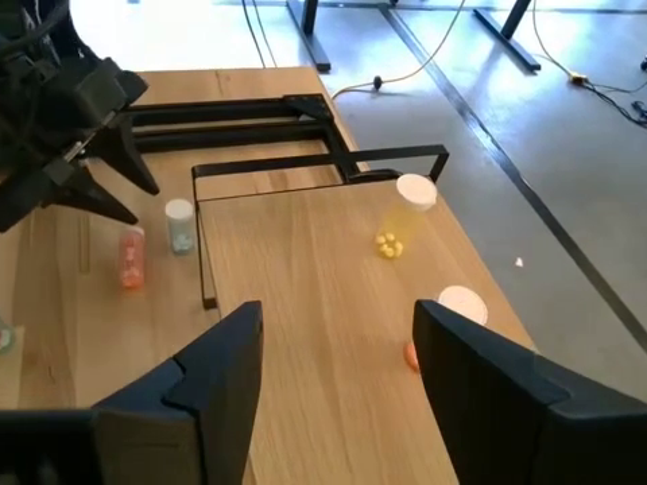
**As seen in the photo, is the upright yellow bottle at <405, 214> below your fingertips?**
No.

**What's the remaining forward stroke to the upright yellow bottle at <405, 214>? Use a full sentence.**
Ignoring sideways offset, the upright yellow bottle at <405, 214> is ahead of the fingertips along the tool axis by 17.5 cm.

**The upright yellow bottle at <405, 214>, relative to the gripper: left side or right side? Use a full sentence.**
Measured against the claw, the upright yellow bottle at <405, 214> lies right.

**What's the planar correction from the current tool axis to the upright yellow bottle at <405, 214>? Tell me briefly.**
The gripper should go 5.4 cm right and 2.7 cm down.

